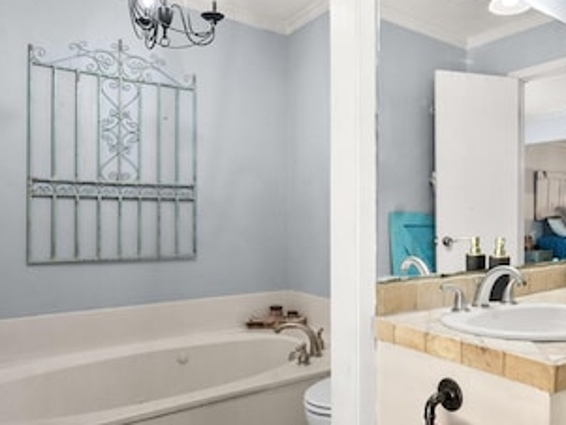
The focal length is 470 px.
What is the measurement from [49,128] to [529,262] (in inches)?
94.0

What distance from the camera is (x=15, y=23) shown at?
8.60 ft

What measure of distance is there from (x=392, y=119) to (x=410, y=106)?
0.11 meters

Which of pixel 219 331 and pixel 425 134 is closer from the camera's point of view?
pixel 425 134

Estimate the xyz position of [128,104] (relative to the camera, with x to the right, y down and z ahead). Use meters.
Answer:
(-0.79, -0.58, 2.83)

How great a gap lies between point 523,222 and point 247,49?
6.93 ft

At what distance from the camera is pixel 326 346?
261 cm

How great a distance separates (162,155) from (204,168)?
24cm

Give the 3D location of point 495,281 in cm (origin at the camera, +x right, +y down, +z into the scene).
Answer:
(65, 21, 131)

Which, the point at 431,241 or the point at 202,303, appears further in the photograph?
the point at 202,303

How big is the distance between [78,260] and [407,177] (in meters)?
1.97

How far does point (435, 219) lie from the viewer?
4.73 ft

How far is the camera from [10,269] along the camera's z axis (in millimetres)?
2591

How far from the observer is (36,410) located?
7.78 feet

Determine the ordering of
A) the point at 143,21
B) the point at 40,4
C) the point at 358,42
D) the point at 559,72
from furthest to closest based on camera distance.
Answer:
the point at 40,4
the point at 143,21
the point at 559,72
the point at 358,42

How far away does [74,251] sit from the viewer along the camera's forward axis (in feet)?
8.93

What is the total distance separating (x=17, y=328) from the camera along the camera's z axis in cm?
257

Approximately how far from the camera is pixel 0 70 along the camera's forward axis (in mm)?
2587

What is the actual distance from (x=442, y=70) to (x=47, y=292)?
2.21m

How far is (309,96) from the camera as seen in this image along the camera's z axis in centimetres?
293

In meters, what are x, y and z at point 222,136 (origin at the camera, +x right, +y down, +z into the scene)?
(-0.32, -0.46, 3.04)

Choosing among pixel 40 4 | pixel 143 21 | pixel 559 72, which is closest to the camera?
pixel 559 72

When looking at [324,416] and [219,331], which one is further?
[219,331]
